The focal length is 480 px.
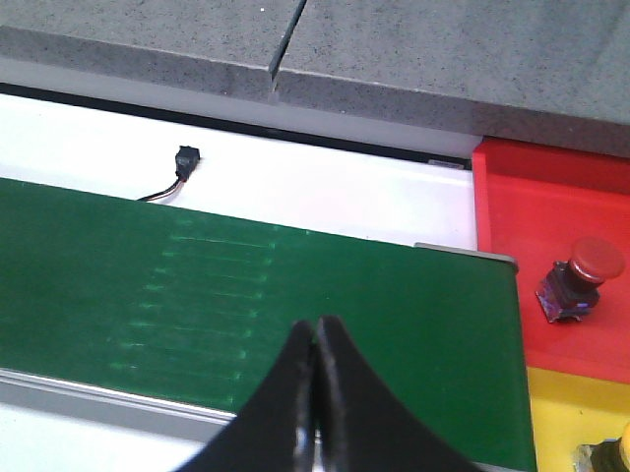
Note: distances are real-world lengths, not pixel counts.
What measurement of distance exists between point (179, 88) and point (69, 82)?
13.6 cm

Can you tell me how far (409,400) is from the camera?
29.9cm

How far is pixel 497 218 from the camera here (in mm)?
488

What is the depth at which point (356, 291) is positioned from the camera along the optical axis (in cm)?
34.5

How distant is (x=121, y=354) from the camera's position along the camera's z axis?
12.08 inches

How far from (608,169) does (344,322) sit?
0.347m

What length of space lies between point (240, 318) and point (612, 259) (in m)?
0.278

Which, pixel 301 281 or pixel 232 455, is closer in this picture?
pixel 232 455

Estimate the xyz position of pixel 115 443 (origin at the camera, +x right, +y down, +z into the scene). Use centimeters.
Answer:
(-13.6, 15.2, 33.9)

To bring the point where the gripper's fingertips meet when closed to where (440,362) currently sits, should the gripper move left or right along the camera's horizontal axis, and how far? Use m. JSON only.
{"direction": "right", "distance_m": 0.080}

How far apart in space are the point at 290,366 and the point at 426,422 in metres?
0.235

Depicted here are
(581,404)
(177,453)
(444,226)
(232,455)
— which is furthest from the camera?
(444,226)

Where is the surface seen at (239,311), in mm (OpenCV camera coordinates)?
(-49, 59, 330)

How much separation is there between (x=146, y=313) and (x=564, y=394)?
31.1cm

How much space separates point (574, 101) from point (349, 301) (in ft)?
0.998

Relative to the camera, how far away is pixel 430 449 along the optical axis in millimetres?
63

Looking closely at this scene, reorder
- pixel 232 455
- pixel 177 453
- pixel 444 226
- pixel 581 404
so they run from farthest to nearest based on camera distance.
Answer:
pixel 444 226
pixel 581 404
pixel 177 453
pixel 232 455

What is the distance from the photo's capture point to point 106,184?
1.609ft

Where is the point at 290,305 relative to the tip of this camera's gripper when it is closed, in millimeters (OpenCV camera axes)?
(-18, 24, 219)

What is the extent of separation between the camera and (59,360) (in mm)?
302

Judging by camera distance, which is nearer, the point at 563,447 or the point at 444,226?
the point at 563,447

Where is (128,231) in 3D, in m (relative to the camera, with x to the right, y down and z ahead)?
(-0.138, 0.005, 0.366)

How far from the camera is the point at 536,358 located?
36.1cm

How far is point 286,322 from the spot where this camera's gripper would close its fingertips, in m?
0.215

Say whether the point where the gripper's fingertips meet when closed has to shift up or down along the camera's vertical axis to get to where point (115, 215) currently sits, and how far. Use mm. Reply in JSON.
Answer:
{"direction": "up", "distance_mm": 39}

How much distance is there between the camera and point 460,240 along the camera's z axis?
46.8 cm
